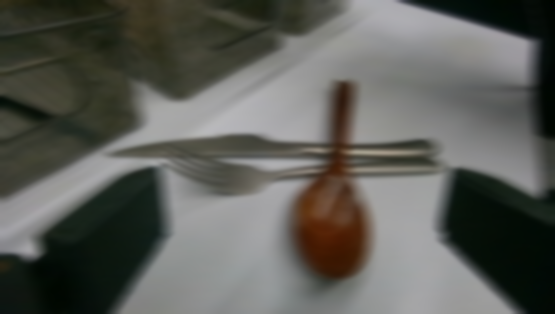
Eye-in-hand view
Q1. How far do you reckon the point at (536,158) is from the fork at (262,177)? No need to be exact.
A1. 9 inches

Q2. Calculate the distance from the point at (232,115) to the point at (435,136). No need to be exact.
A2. 7 inches

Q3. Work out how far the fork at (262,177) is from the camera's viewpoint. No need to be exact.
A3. 7 inches

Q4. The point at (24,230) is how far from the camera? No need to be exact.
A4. 6 inches

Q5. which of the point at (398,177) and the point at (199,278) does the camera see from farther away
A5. the point at (398,177)

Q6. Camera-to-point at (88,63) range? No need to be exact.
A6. 6 inches

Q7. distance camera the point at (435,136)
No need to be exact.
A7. 9 inches

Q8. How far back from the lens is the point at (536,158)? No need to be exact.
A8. 9 inches

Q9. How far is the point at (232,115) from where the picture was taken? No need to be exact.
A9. 9 inches

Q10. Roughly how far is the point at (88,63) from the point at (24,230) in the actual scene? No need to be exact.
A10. 4 inches

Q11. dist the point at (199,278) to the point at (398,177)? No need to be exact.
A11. 6 inches

